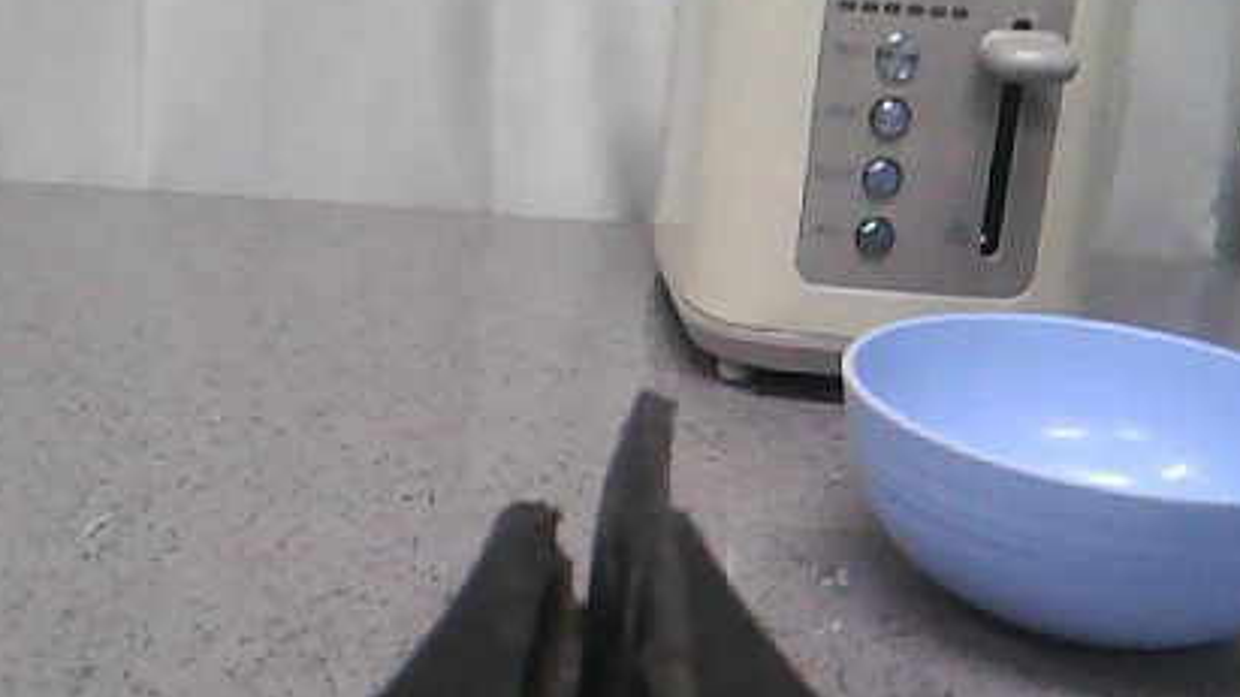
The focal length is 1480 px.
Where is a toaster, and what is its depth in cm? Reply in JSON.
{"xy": [897, 40], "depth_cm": 49.0}
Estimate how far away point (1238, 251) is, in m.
0.790
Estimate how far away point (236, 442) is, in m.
0.461
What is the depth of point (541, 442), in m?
0.478
